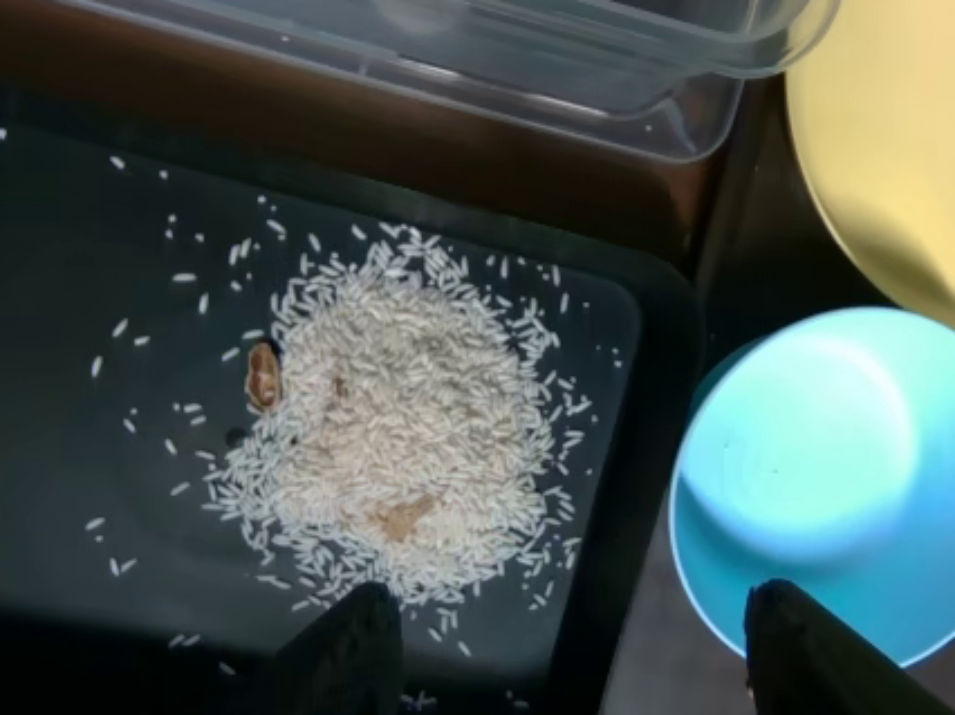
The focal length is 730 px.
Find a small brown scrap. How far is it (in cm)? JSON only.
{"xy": [265, 384], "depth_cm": 24.0}
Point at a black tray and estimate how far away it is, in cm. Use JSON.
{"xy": [7, 247], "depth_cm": 22.5}
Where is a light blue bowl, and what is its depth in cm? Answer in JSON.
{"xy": [855, 469], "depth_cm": 27.1}
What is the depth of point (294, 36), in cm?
22.7
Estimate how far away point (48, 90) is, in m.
0.222
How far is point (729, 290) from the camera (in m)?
0.259
